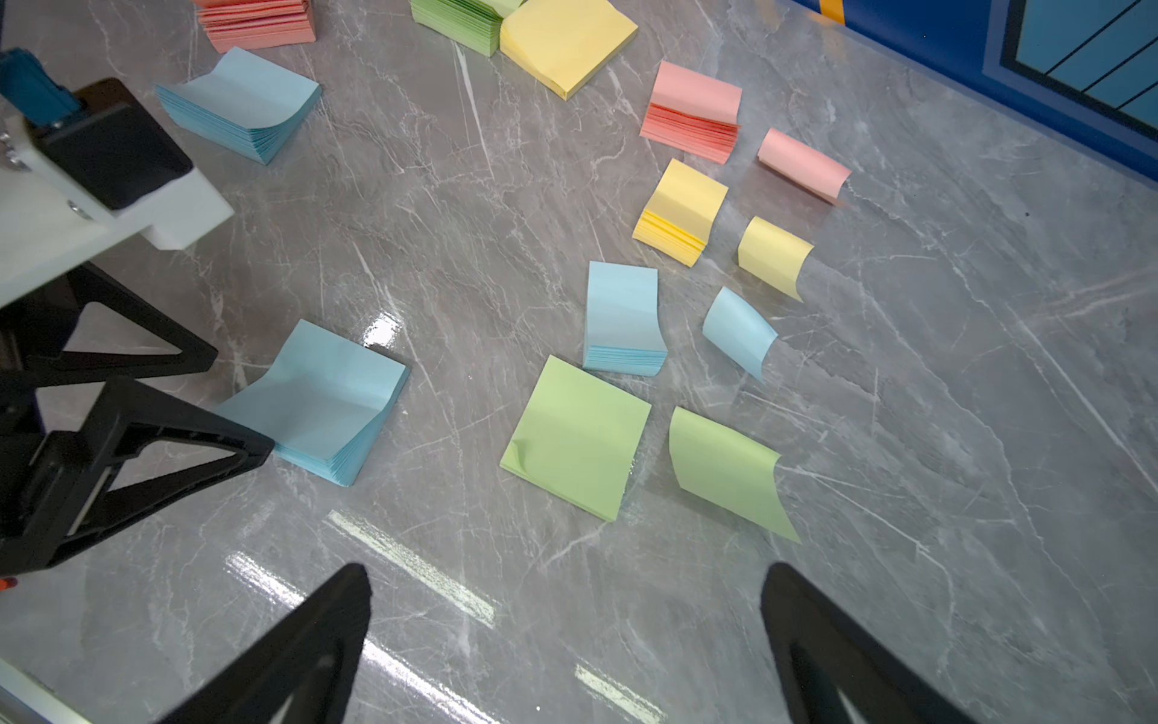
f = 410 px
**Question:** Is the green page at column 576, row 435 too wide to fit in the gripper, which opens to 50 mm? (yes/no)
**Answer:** Yes.

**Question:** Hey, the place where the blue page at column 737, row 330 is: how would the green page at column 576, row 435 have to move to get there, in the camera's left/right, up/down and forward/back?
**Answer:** Right 120 mm / up 66 mm / forward 37 mm.

